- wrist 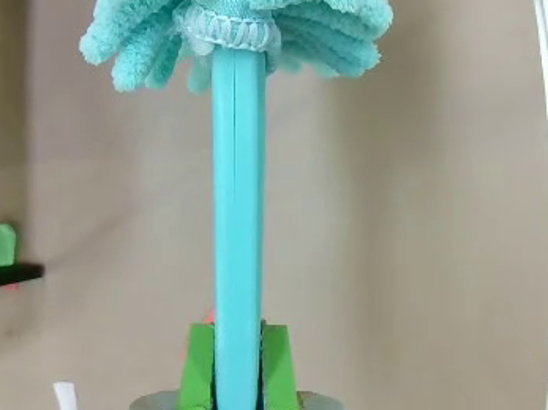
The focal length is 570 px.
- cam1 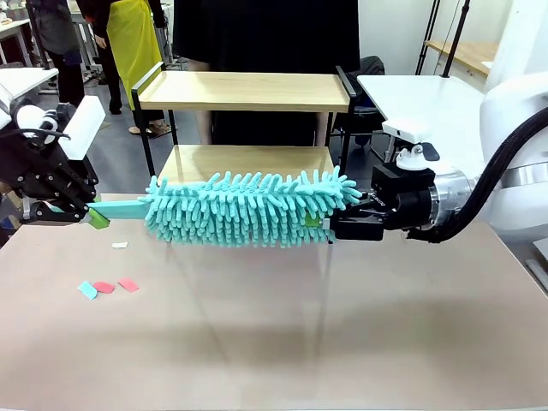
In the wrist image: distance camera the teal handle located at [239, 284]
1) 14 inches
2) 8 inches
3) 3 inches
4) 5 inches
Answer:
4
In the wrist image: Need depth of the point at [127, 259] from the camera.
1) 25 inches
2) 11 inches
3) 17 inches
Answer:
3
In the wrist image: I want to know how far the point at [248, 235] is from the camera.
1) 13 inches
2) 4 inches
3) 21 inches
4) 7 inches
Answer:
2
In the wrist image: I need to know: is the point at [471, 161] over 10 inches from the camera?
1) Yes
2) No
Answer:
1
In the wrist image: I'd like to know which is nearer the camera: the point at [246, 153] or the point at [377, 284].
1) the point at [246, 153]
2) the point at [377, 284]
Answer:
1
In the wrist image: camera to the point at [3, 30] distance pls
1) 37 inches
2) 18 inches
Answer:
2
